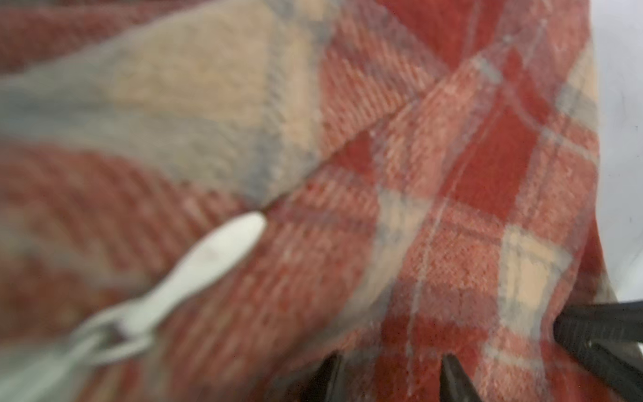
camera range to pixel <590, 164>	0.130 m.
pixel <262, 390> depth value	0.085 m.
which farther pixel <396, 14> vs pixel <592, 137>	Pixel <592, 137>.
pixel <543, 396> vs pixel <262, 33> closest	Pixel <262, 33>.
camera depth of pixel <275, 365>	0.085 m.
